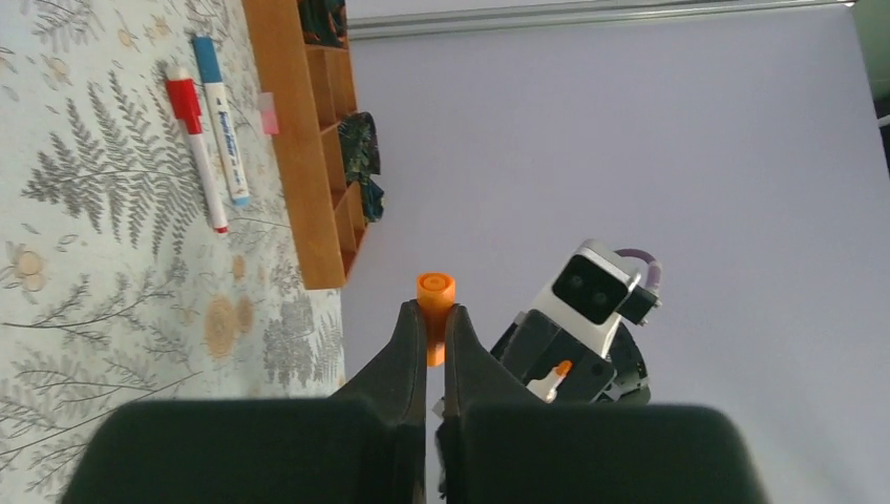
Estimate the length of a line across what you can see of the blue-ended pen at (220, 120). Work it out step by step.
True size ≈ 12.2 cm
Edges: (201, 36), (241, 205)
Apparent size = √((241 − 201)² + (205 − 36)²) = 174 px
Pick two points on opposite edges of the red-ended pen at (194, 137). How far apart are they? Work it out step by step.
True size ≈ 11.3 cm
Edges: (175, 67), (220, 233)
Apparent size = √((220 − 175)² + (233 − 67)²) = 172 px
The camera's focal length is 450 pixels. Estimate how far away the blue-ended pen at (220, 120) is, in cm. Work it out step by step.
Distance = focal length × true size ÷ apparent size = 450 × 12.2 ÷ 174 = 31.6 cm
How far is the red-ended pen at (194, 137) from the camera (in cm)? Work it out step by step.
Distance = focal length × true size ÷ apparent size = 450 × 11.3 ÷ 172 = 29.6 cm
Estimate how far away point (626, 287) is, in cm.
27.4
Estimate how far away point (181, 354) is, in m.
0.275
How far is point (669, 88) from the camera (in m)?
0.797
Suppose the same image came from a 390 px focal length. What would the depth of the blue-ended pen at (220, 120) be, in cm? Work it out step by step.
Distance = focal length × true size ÷ apparent size = 390 × 12.2 ÷ 174 = 27.3 cm
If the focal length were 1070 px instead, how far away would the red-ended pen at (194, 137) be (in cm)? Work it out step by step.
Distance = focal length × true size ÷ apparent size = 1070 × 11.3 ÷ 172 = 70.3 cm
